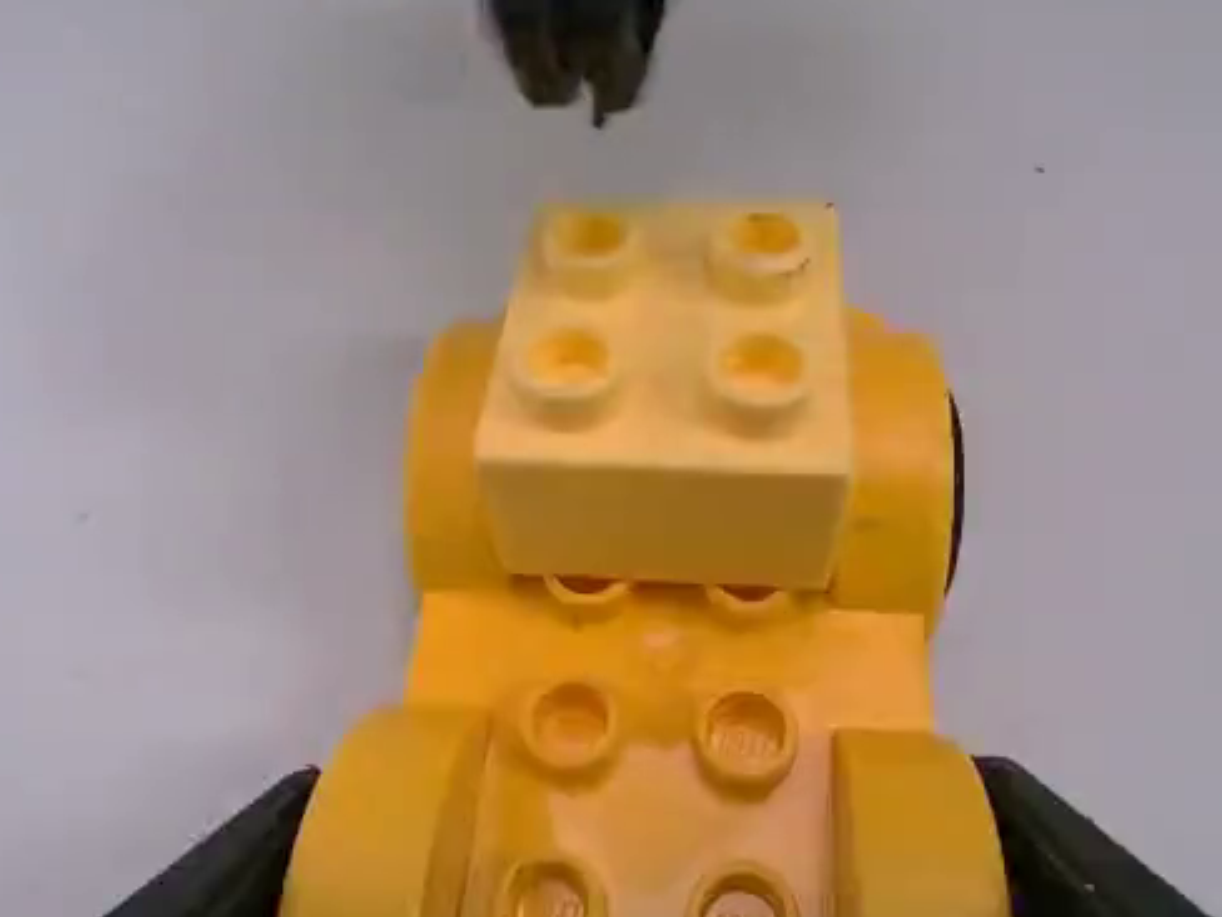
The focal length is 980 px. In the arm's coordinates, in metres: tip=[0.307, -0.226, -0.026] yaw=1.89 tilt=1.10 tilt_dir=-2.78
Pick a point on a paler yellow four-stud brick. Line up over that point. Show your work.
Paler yellow four-stud brick: pixel (667, 442)
Spot straight below the gripper: (649, 818)
Error right in the picture ≈ 0.003 m
Error up in the picture ≈ 0.023 m
Picture right, in the arm's axes = (cos(yaw), sin(yaw)) = (cos(1.89), sin(1.89)) = (-0.314, 0.949)
Picture up, in the arm's axes = (-sin(yaw), cos(yaw)) = (-0.949, -0.314)
Move = error right · picture right + error up · picture up = 0.003 · (-0.314, 0.949) + 0.023 · (-0.949, -0.314) = (-0.023, -0.004) m
Target = tip + move = (0.307, -0.226) + (-0.023, -0.004) = (0.284, -0.230) m
Length of the move = √((-0.023)² + (-0.004)²) = 0.023 m
Lined up before the move (within 0.02 m)? 0.023 ≥ 0.02, so no
